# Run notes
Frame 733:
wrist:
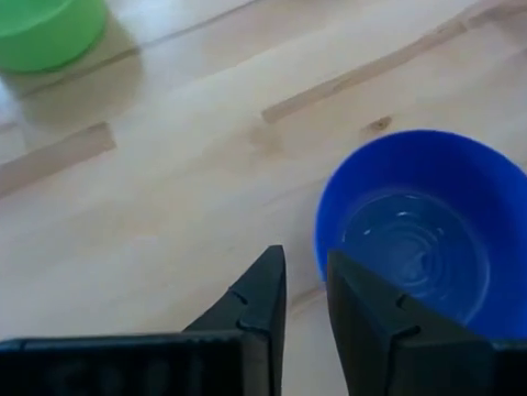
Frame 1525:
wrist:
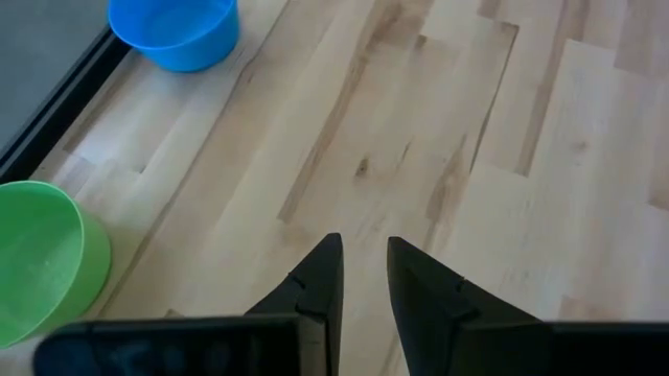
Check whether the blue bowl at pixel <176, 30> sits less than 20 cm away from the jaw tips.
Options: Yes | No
No
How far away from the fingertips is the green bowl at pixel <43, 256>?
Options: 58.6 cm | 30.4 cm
30.4 cm
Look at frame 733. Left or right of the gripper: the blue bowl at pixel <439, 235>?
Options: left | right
right
